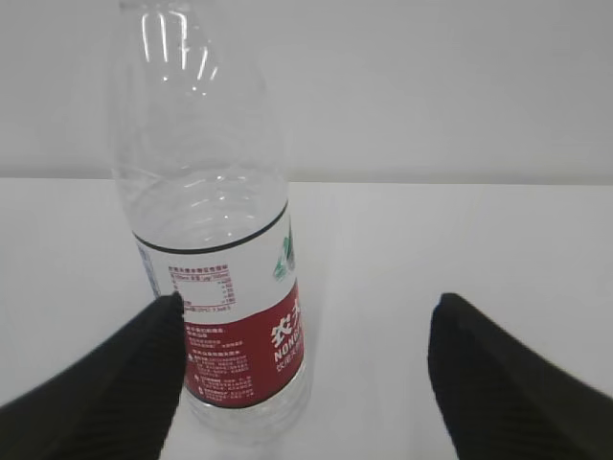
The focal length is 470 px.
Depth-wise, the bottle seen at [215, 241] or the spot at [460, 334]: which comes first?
the spot at [460, 334]
